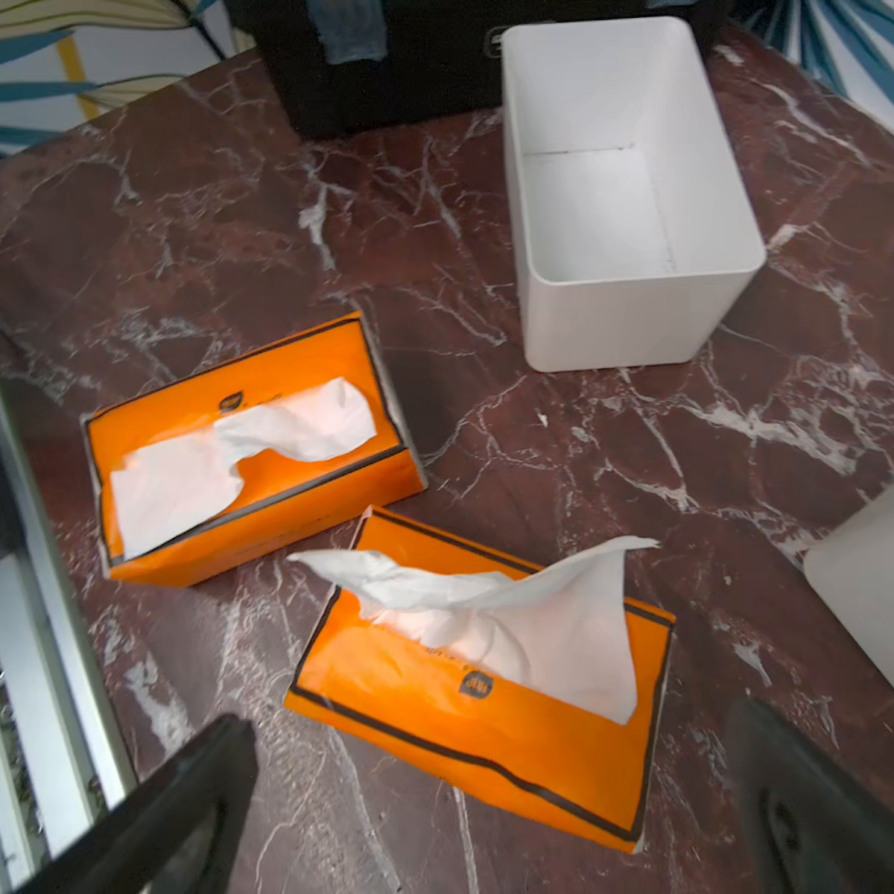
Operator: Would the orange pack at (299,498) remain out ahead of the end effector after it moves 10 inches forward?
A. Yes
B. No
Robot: B
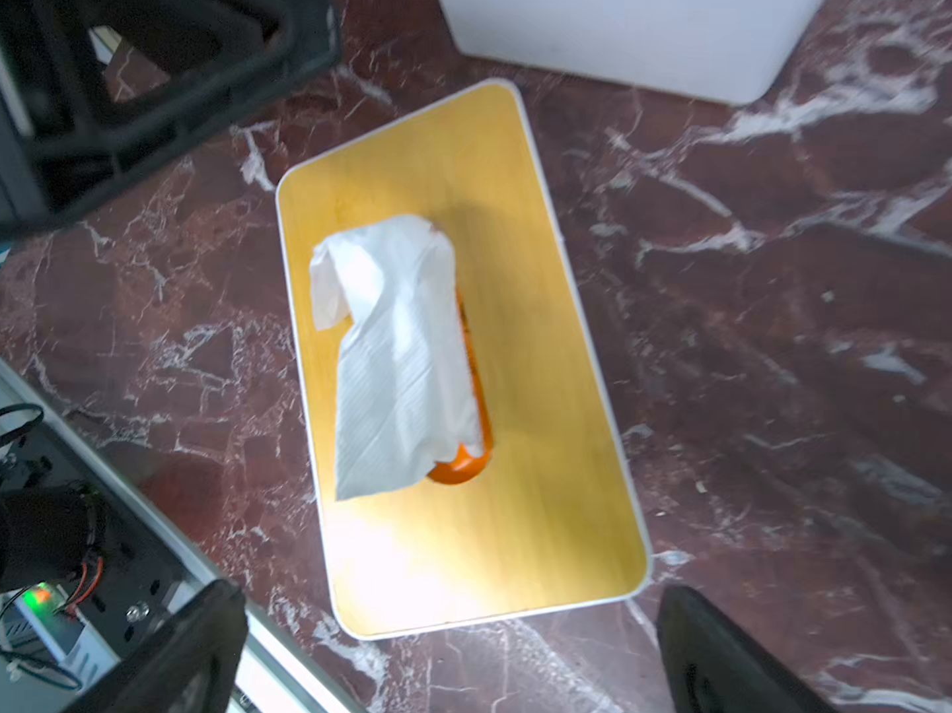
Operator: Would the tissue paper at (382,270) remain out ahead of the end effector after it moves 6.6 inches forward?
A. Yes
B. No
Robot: B
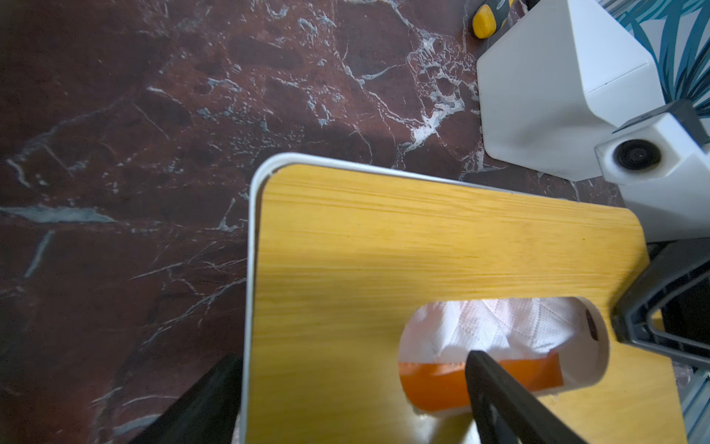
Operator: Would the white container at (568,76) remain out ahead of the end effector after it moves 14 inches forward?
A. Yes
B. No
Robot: B
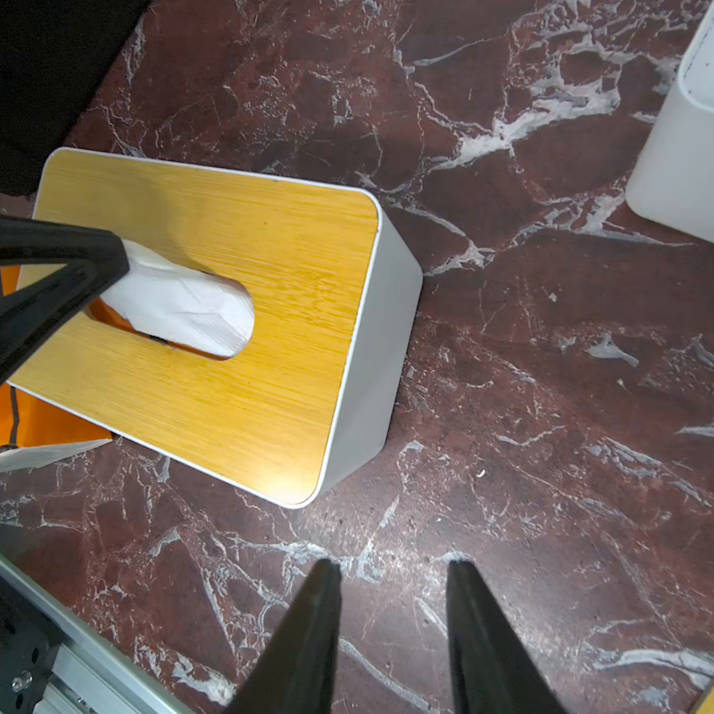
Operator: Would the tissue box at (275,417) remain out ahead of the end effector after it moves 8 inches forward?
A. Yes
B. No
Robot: B
